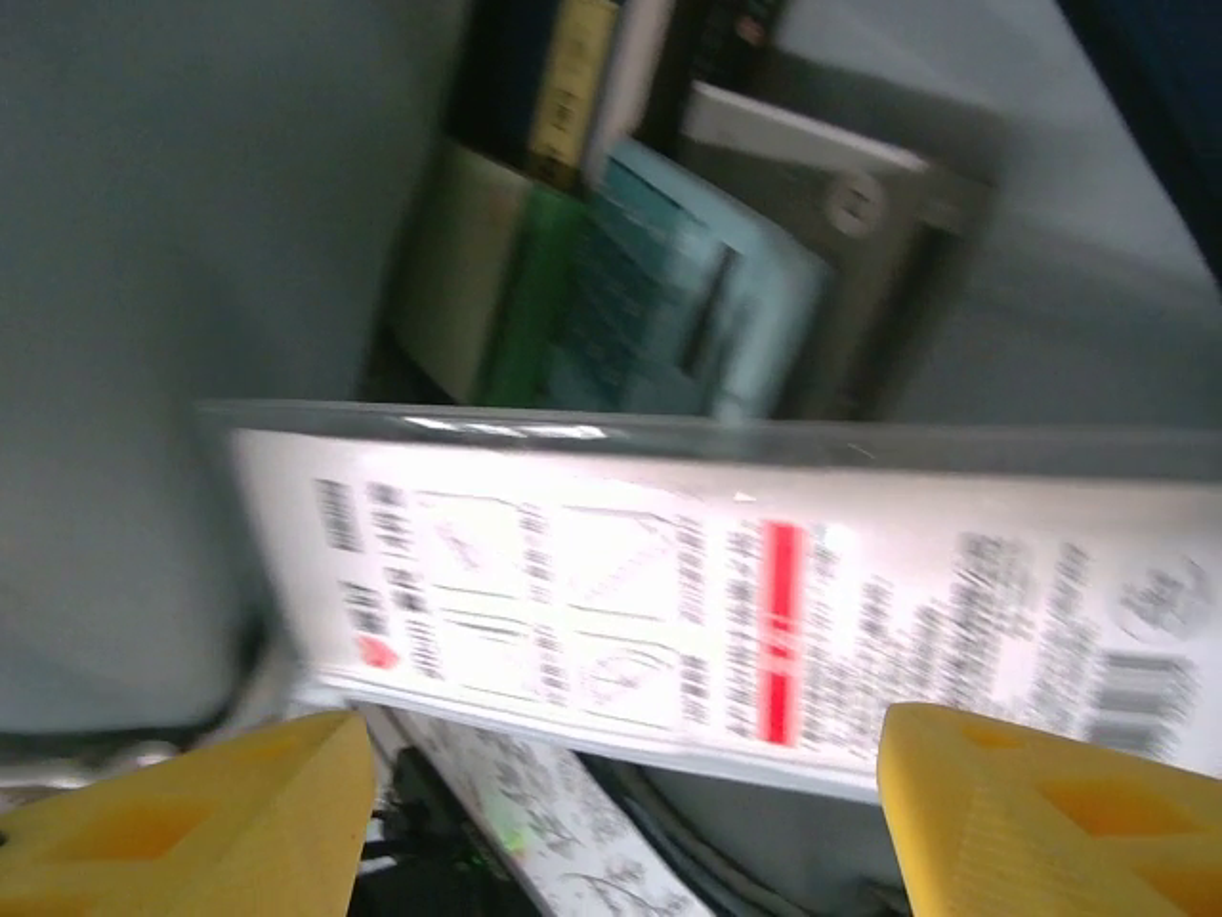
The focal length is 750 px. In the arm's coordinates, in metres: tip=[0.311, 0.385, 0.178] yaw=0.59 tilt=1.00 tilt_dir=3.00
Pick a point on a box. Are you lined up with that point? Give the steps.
Box: at (726, 602)
Spot straight below the gripper: (898, 683)
Error right in the picture ≈ -0.022 m
Error up in the picture ≈ 0.015 m
Picture right, in the arm's axes = (cos(yaw), sin(yaw)) = (cos(0.59), sin(0.59)) = (0.831, 0.556)
Picture up, in the arm's axes = (-sin(yaw), cos(yaw)) = (-0.556, 0.831)
Move = error right · picture right + error up · picture up = -0.022 · (0.831, 0.556) + 0.015 · (-0.556, 0.831) = (-0.027, 0.000) m
Target = tip + move = (0.311, 0.385) + (-0.027, 0.000) = (0.284, 0.385) m
Distance to move = √((-0.027)² + 0.000²) = 0.027 m
Lined up (within 0.02 m)? 0.027 ≥ 0.02, so no
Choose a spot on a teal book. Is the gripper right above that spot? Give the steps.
Teal book: at (669, 306)
Spot straight below the gripper: (898, 683)
Error right in the picture ≈ -0.054 m
Error up in the picture ≈ 0.088 m
Picture right, in the arm's axes = (cos(yaw), sin(yaw)) = (cos(0.59), sin(0.59)) = (0.831, 0.556)
Picture up, in the arm's axes = (-sin(yaw), cos(yaw)) = (-0.556, 0.831)
Move = error right · picture right + error up · picture up = -0.054 · (0.831, 0.556) + 0.088 · (-0.556, 0.831) = (-0.094, 0.043) m
Target = tip + move = (0.311, 0.385) + (-0.094, 0.043) = (0.217, 0.428) m
Distance to move = √((-0.094)² + 0.043²) = 0.103 m
Lined up (within 0.02 m)? 0.103 ≥ 0.02, so no
